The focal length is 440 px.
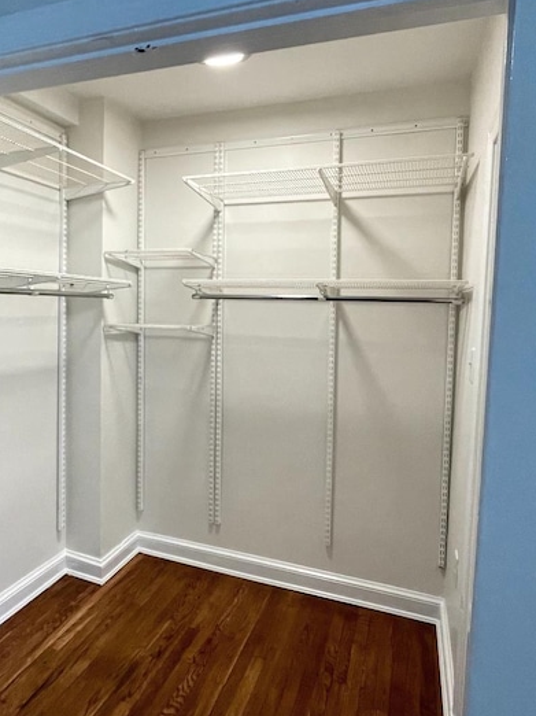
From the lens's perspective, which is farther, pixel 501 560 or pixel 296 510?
pixel 296 510

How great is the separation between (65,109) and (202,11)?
174 centimetres

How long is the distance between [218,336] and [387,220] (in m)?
1.06

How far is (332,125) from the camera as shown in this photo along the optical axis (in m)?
2.20

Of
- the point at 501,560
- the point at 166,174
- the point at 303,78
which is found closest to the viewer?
the point at 501,560

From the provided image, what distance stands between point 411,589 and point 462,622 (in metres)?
0.82

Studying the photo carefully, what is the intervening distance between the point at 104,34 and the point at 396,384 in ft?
6.16

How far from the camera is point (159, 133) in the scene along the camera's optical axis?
2.43m

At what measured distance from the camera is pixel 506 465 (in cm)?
64

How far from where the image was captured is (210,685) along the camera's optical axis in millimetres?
1840

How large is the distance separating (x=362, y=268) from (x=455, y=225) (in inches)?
17.9

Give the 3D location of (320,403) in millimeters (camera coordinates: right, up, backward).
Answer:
(260, -231, -2354)

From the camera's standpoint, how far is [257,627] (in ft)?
7.18

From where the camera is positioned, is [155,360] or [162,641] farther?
[155,360]

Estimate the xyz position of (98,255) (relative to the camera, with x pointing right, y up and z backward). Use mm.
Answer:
(-901, 543, -2239)

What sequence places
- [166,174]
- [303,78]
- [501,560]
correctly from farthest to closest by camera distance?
1. [166,174]
2. [303,78]
3. [501,560]

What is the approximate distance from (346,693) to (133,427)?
166 cm

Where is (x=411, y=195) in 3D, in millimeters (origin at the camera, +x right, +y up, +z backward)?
(672, 780, -2120)

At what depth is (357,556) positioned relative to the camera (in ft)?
7.81

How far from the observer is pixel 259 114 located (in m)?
2.29

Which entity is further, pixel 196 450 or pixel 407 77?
pixel 196 450

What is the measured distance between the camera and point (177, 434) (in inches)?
102

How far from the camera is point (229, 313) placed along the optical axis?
244 cm
